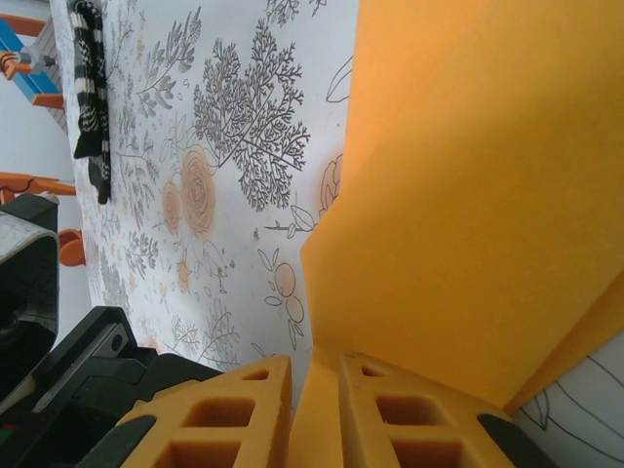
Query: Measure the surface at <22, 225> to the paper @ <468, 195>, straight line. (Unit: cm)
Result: approximately 8.8 cm
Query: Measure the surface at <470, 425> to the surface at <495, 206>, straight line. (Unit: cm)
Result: approximately 3.5 cm
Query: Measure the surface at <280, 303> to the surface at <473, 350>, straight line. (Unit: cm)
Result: approximately 7.4 cm
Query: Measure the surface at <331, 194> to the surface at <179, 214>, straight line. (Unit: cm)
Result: approximately 12.5 cm
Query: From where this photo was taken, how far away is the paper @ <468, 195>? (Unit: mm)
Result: approximately 64 mm
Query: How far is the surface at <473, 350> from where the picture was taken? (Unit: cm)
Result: approximately 7.0 cm
